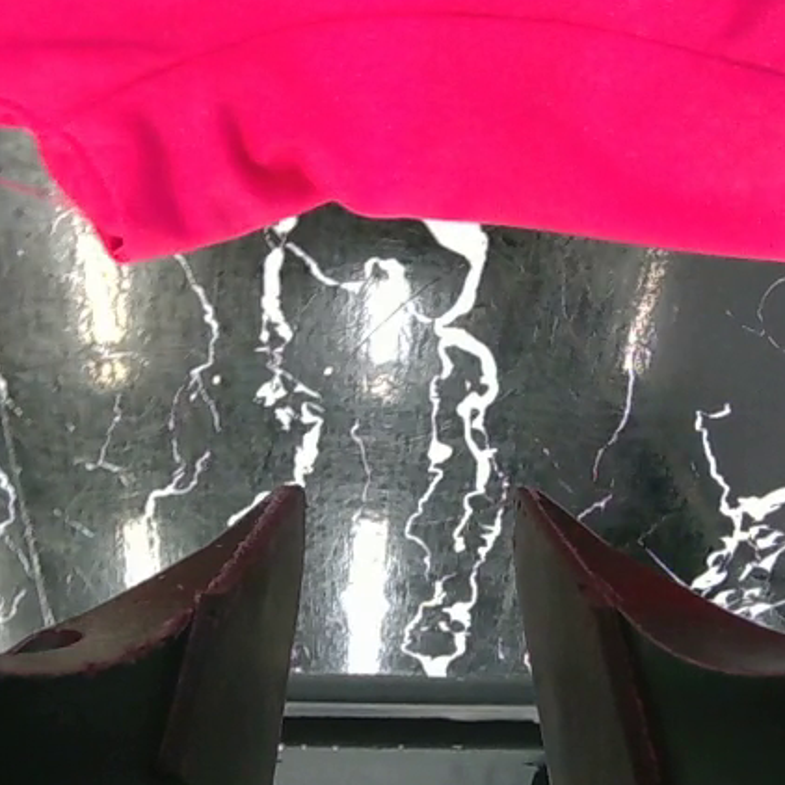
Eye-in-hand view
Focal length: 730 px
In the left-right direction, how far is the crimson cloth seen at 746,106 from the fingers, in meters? Right 0.076 meters
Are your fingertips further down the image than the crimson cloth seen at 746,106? Yes
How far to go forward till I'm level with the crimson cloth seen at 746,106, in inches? 2.9 inches
